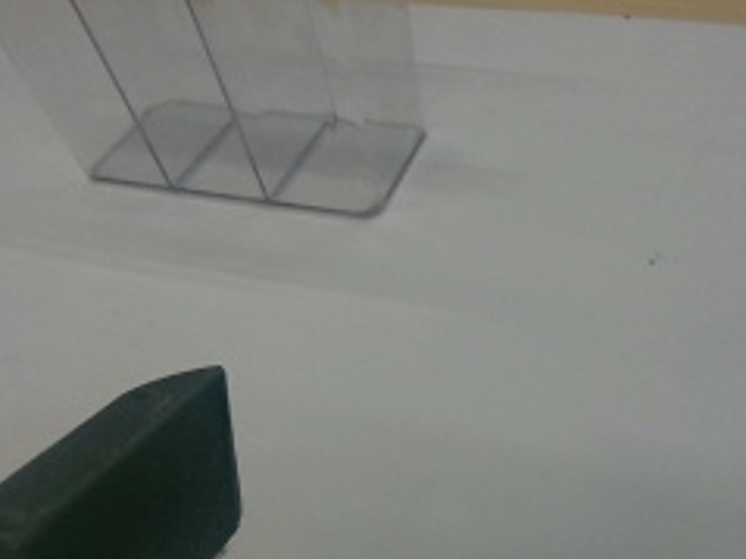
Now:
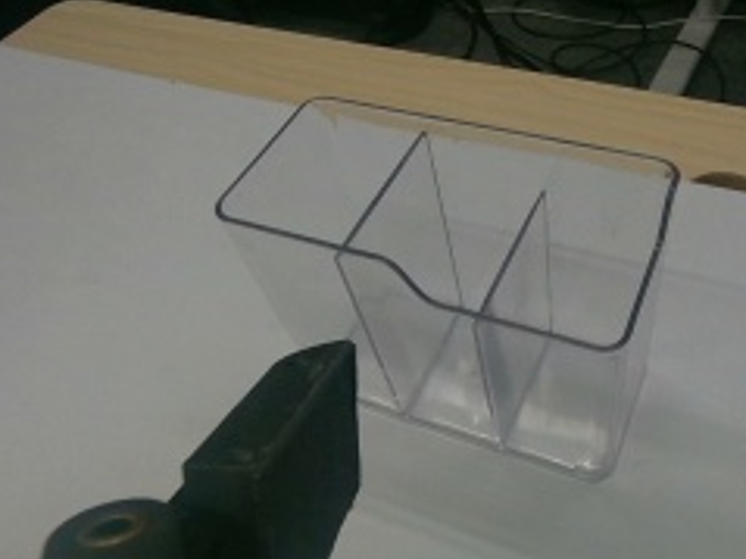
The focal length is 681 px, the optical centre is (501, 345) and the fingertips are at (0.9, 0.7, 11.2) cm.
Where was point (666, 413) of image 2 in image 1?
[441, 166]
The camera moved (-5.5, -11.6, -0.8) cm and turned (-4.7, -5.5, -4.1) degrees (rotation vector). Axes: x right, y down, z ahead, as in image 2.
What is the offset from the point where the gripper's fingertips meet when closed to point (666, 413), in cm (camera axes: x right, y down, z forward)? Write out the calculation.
Same point in image 1: (441, 166)
Lens distortion: small
With the camera's turn undone = (441, 166) rotated by (4.7, 5.5, 4.1) degrees = (521, 104)
Parallax in y = 104 - 413 = -309 px
Pixels from centre = 104 - 345 = -241 px
Depth = (focal length * move down - pixels from centre * move ahead) / parallax = (681 * (-11.6) - (-241) * (-0.8)) / (-309) = (-7899.6 - 192.8) / (-309) = -8092.4 / (-309) = 26.2 cm
Right of the camera = (x - centre x) * depth / focal length = (666 - 501) * 26.2 / 681 = 6.3 cm
Down from the camera = (y - centre y) * depth / focal length = (413 - 345) * 26.2 / 681 = 2.6 cm
From the fingertips = (right, down, depth) - fingertips = (6.3, 2.6, 26.2) - (0.9, 0.7, 11.2) = (5.4, 1.9, 15.0) cm
Would the fingertips close on that exact spot? no
